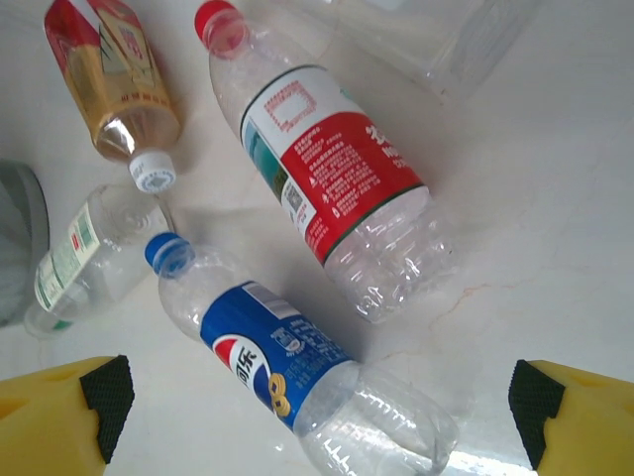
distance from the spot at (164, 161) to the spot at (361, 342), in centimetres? ~19.1 centimetres.
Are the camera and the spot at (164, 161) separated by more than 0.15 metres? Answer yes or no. Yes.
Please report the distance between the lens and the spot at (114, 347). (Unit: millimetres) ~375 millimetres.
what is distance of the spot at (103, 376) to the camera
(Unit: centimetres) ~8.4 centimetres.
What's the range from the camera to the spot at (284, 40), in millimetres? ~229 millimetres.
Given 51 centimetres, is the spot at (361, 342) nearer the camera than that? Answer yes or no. Yes.
